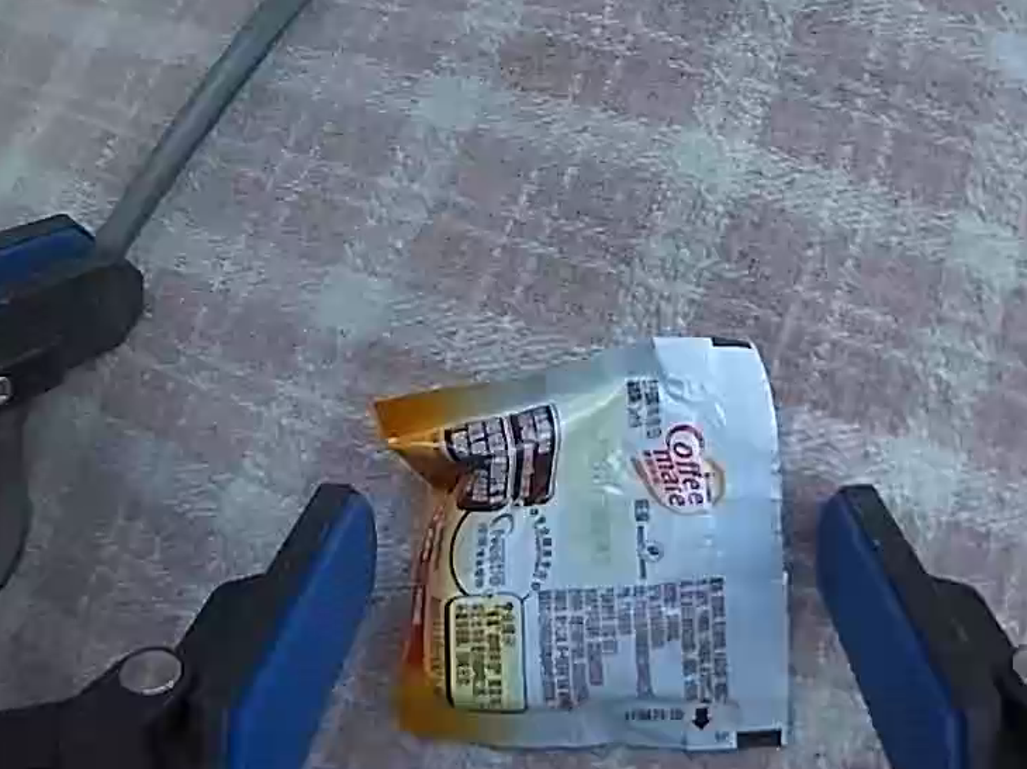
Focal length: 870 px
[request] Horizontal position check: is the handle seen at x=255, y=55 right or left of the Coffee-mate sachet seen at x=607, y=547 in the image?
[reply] left
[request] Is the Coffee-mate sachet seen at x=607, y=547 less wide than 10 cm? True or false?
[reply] true
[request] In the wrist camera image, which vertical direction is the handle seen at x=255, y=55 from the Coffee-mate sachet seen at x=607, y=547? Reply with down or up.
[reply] up
